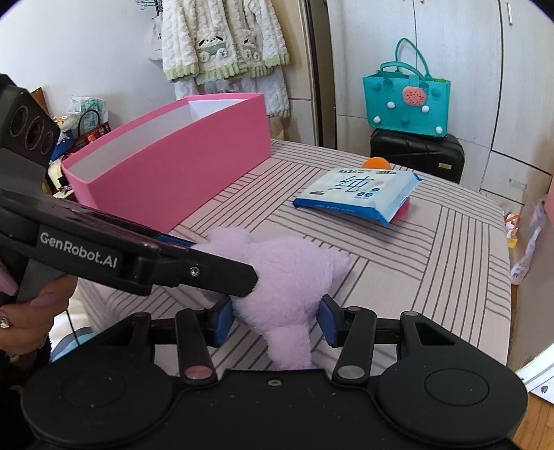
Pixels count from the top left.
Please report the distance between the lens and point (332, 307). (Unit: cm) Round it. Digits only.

12

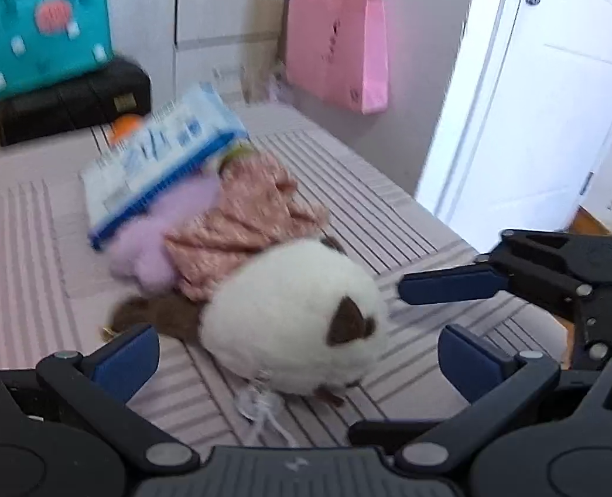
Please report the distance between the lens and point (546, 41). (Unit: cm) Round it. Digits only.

83

